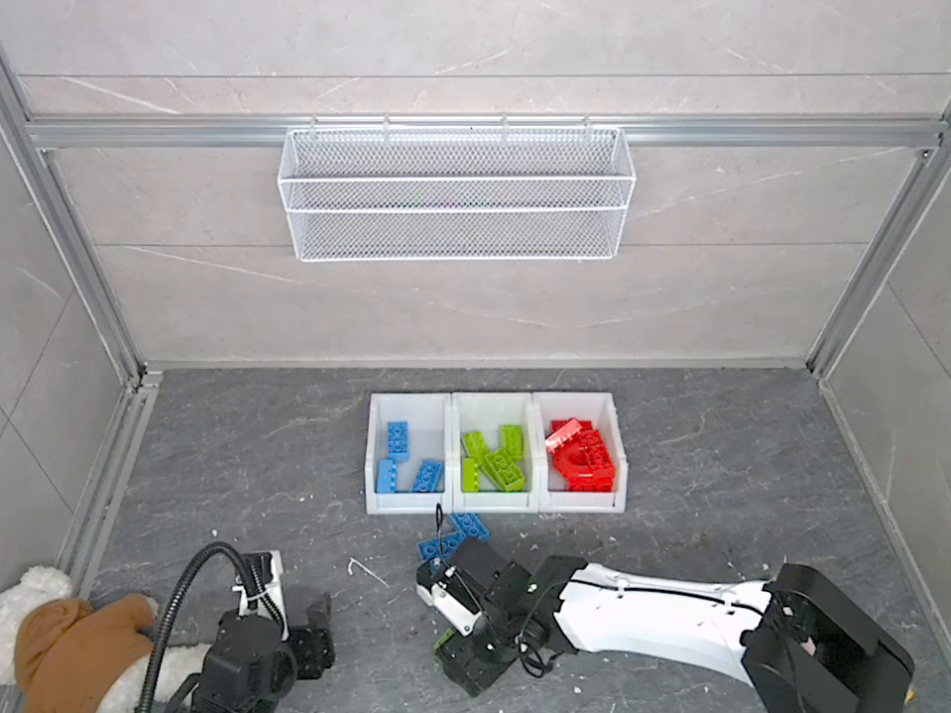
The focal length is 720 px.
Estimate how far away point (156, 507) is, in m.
1.053
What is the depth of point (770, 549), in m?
1.013
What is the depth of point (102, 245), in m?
1.087
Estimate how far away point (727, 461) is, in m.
1.114
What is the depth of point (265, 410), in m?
1.174
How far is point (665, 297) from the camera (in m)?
1.170
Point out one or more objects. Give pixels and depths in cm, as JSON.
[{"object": "white wire mesh basket", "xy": [534, 202], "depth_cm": 90.0}]
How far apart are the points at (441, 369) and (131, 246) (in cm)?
51.8
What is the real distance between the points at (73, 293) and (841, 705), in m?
1.105
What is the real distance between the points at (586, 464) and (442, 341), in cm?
34.9
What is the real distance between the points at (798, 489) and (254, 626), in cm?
83.0
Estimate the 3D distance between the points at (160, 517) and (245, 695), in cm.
48.8
